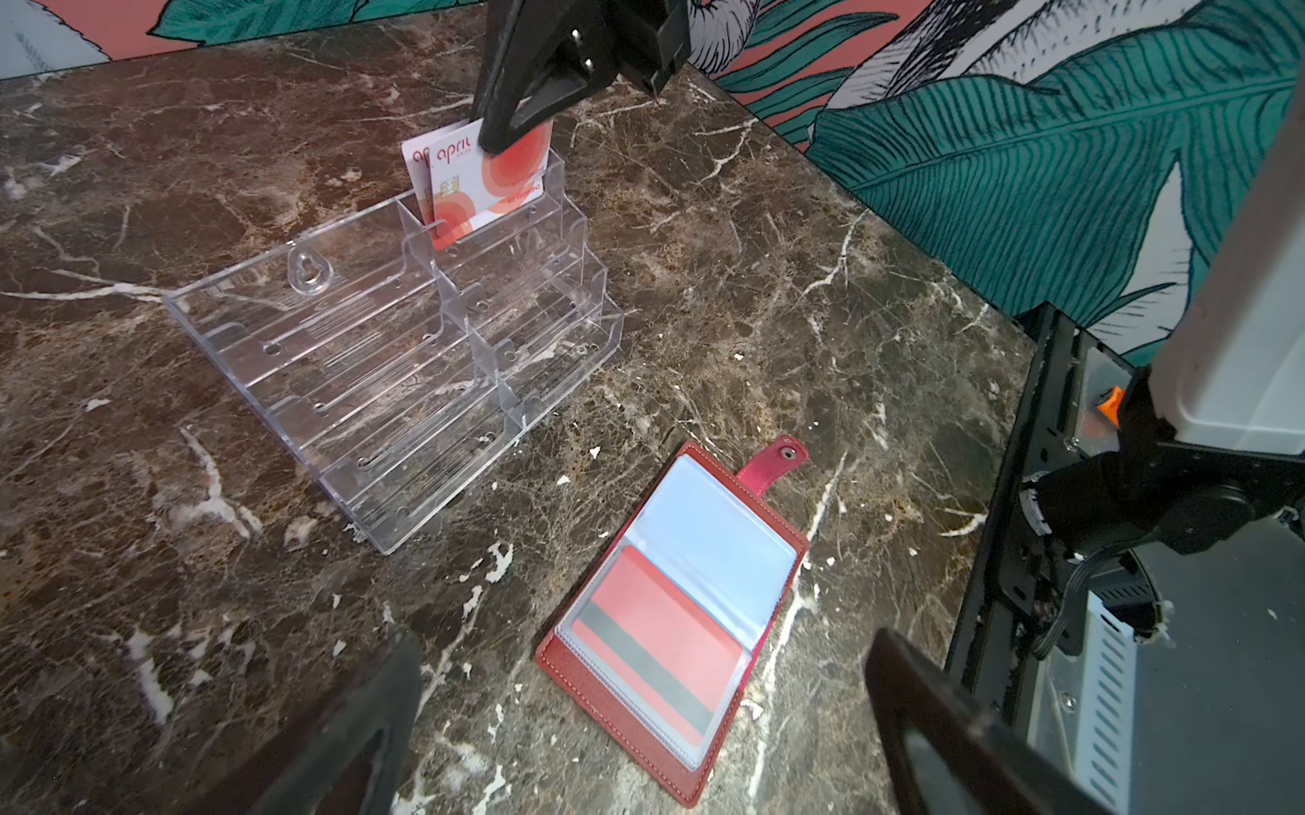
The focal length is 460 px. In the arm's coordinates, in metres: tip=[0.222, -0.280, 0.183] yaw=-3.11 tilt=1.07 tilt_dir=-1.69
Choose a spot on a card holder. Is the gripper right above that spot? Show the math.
Card holder: at (614, 705)
Spot straight below the gripper: (545, 693)
Error right in the image ≈ 0.034 m
Error up in the image ≈ -0.005 m
Image right, in the arm's axes = (cos(yaw), sin(yaw)) = (cos(-3.11), sin(-3.11)) = (-1.000, -0.032)
Image up, in the arm's axes = (-sin(yaw), cos(yaw)) = (0.032, -1.000)
Move = error right × image right + error up × image up = 0.034 × (-1.000, -0.032) + (-0.005) × (0.032, -1.000) = (-0.034, 0.004) m
Goal = tip + move = (0.222, -0.280) + (-0.034, 0.004) = (0.188, -0.276) m
Length of the move = √((-0.034)² + 0.004²) = 0.034 m
Lined up (within 0.02 m)? 0.034 ≥ 0.02, so no
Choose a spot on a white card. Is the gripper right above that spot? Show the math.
White card: at (486, 177)
Spot straight below the gripper: (545, 693)
Error right in the image ≈ -0.065 m
Error up in the image ≈ 0.221 m
Image right, in the arm's axes = (cos(yaw), sin(yaw)) = (cos(-3.11), sin(-3.11)) = (-1.000, -0.032)
Image up, in the arm's axes = (-sin(yaw), cos(yaw)) = (0.032, -1.000)
Move = error right × image right + error up × image up = -0.065 × (-1.000, -0.032) + 0.221 × (0.032, -1.000) = (0.072, -0.219) m
Goal = tip + move = (0.222, -0.280) + (0.072, -0.219) = (0.294, -0.499) m
Length of the move = √(0.072² + (-0.219)²) = 0.231 m
Lined up (within 0.02 m)? 0.231 ≥ 0.02, so no
